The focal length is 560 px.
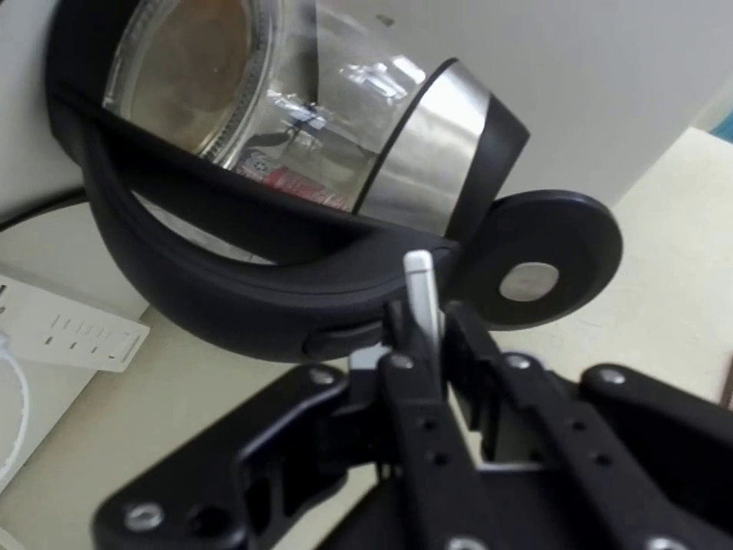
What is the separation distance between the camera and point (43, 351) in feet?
1.026

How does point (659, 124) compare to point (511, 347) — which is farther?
point (511, 347)

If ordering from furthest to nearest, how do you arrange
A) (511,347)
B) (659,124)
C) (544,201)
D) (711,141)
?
1. (711,141)
2. (511,347)
3. (659,124)
4. (544,201)

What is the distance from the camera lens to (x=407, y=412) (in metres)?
0.102

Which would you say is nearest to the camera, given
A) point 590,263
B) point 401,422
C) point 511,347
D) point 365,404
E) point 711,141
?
point 401,422

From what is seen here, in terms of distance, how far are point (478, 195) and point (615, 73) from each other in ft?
0.693

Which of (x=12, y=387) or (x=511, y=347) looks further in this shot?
(x=511, y=347)

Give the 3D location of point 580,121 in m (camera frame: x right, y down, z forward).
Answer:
(0.157, -0.113, 0.428)

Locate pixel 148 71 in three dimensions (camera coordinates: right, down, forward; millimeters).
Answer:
(-106, -99, 264)

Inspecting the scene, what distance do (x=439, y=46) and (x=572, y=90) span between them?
0.104 metres

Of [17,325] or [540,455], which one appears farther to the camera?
[17,325]

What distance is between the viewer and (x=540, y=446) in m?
0.099

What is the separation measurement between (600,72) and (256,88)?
0.758ft

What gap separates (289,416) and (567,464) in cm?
4.9

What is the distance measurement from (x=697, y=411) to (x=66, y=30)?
0.899ft

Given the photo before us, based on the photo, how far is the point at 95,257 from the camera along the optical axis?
0.368 meters

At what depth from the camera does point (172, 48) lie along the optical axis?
274 millimetres

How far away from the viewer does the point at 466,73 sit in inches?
10.40

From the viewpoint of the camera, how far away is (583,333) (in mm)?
534

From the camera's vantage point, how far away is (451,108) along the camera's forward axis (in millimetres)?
243

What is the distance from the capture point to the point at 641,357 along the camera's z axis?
53.2cm

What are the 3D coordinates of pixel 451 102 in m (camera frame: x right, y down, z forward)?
(0.036, -0.074, 0.244)
